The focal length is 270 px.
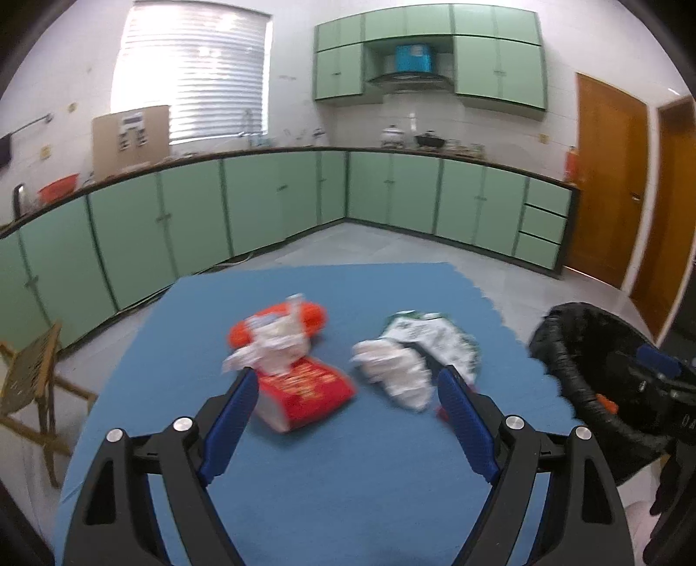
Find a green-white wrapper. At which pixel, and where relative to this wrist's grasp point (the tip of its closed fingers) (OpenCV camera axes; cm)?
[435, 340], offset (9.2, 1.1, 13.6)

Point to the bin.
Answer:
(579, 348)

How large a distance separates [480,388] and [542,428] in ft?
0.29

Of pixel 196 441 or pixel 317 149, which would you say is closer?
pixel 196 441

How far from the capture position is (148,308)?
1.20 m

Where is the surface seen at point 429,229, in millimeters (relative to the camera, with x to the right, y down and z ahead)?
(689, -568, 2145)

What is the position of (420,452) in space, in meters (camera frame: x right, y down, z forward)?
(0.061, 0.132, 0.193)

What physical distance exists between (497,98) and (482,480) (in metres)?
2.31

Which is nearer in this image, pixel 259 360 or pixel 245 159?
pixel 259 360

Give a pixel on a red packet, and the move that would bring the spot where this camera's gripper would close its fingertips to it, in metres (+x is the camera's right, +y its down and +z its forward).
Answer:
[305, 392], offset (-0.036, 0.045, 0.080)

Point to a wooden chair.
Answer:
[31, 383]

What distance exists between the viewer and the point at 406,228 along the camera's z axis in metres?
2.27

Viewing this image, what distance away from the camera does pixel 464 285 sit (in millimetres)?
441

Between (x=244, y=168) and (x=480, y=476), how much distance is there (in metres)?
1.81

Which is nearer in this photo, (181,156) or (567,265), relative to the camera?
(181,156)

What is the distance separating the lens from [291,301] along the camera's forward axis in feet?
0.79

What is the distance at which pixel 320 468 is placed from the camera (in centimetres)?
18.0

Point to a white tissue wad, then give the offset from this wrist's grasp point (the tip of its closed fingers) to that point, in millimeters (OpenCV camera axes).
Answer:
(392, 375), offset (41, 39, 108)

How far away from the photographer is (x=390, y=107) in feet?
7.36

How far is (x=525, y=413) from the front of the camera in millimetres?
215

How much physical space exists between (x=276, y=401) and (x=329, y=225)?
2.40 metres

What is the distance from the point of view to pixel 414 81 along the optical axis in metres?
1.69

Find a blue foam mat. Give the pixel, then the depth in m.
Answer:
[331,470], 0.179 m
